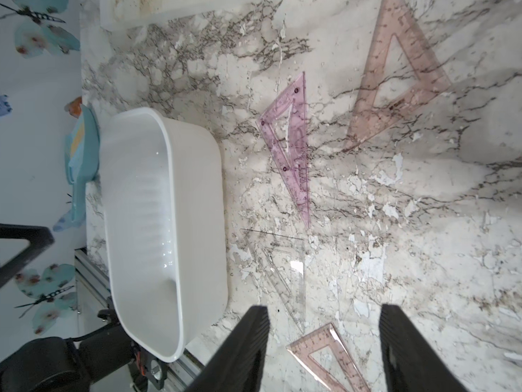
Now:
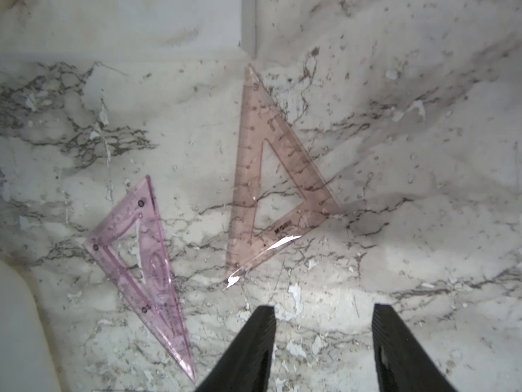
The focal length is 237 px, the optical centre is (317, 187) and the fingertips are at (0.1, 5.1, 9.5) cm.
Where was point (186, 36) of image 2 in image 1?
out of view
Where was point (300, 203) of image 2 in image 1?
[414, 84]
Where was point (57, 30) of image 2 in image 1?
out of view
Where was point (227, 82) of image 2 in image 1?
out of view
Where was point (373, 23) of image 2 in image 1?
out of view
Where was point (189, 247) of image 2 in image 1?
[322, 124]
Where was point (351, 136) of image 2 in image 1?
[470, 21]
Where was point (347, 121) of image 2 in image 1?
[468, 9]
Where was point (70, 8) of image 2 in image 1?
out of view
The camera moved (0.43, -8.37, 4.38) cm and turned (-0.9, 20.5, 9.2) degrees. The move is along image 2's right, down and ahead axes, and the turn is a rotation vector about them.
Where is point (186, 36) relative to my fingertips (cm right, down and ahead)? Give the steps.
Match in image 1: out of view, so can't triangulate
Depth ≈ 11.4 cm
Right of the camera ≈ -6.4 cm
Down from the camera ≈ -6.8 cm
Offset = (right, down, depth) − fingertips = (-6.4, -6.8, 11.4) − (0.1, 5.1, 9.5) = (-6.5, -11.9, 1.9) cm
Would closing now pinch that exact spot? no
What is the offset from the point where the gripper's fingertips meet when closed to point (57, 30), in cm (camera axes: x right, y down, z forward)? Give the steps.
Match in image 1: out of view, so can't triangulate
Depth ≈ 12.4 cm
Right of the camera ≈ -13.7 cm
Down from the camera ≈ -7.7 cm
Offset = (right, down, depth) − fingertips = (-13.7, -7.7, 12.4) − (0.1, 5.1, 9.5) = (-13.8, -12.8, 2.9) cm
Would closing now pinch that exact spot? no
